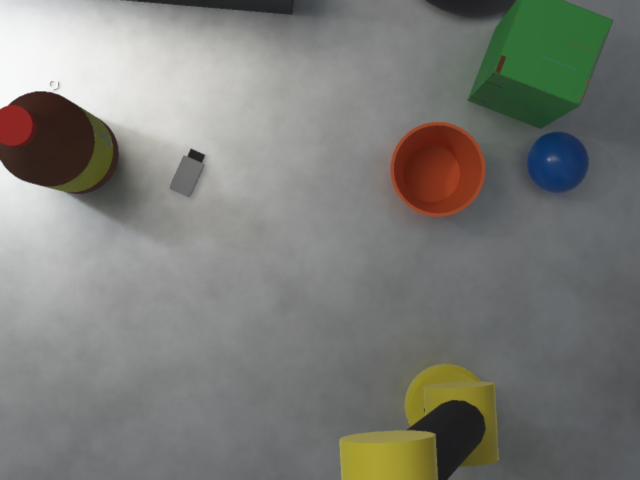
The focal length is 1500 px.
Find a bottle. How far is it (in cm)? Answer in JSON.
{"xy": [56, 143], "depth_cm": 117.6}
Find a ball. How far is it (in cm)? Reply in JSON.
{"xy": [557, 162], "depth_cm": 134.5}
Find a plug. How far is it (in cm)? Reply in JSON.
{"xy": [188, 173], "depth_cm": 139.3}
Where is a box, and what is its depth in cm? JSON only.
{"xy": [540, 60], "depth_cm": 118.6}
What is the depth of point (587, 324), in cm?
140.0
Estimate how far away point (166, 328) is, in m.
1.40
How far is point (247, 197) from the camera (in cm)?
140.1
